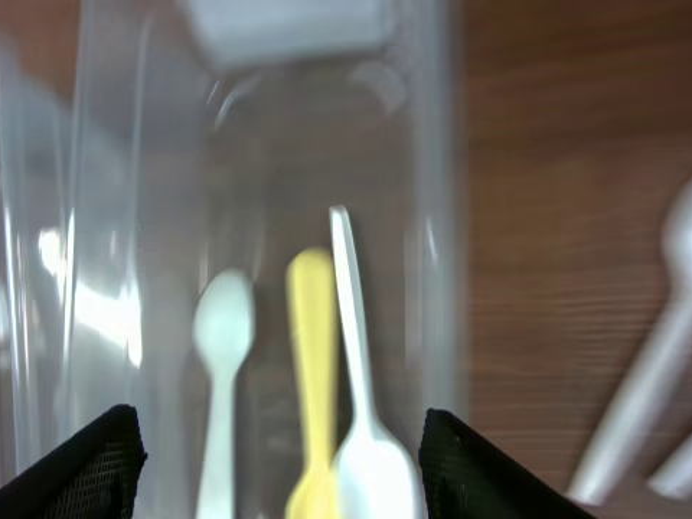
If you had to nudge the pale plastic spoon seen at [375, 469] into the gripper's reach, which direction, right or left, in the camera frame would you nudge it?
left

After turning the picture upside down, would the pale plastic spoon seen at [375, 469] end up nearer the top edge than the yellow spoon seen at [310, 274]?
yes

